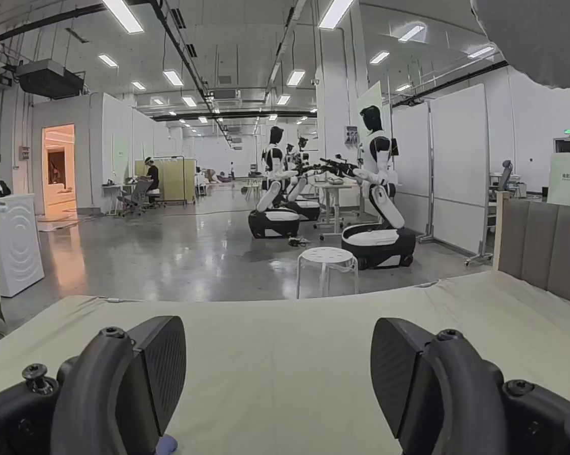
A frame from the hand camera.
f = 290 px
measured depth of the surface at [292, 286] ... 247.4cm
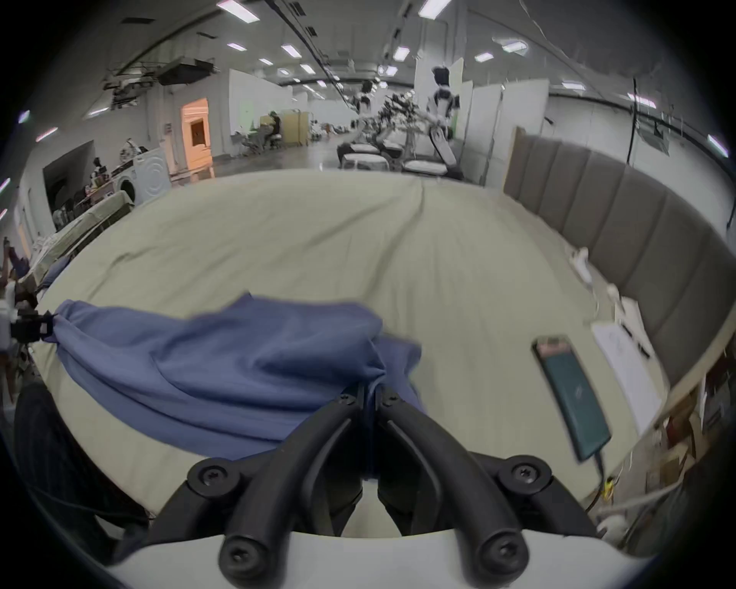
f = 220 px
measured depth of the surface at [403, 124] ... 348.9cm
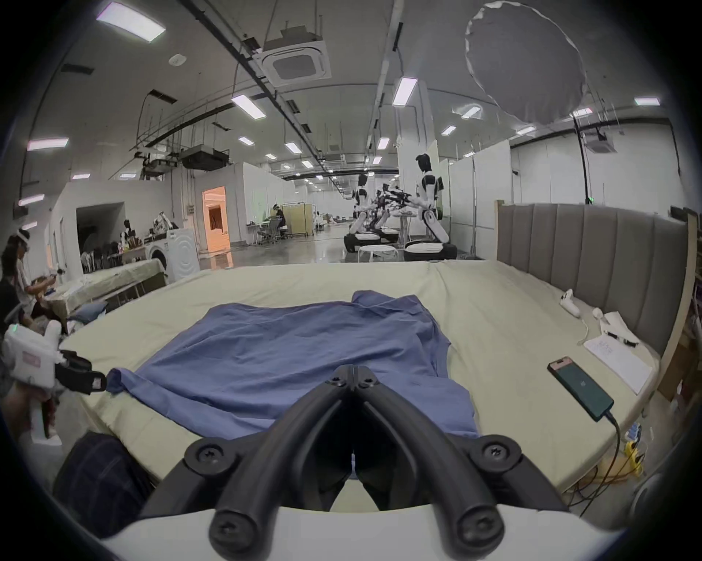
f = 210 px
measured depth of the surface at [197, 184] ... 616.6cm
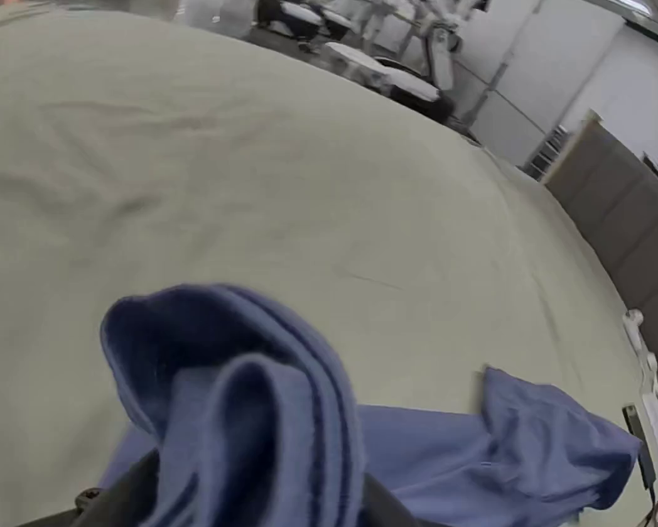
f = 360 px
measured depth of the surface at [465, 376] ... 35.3cm
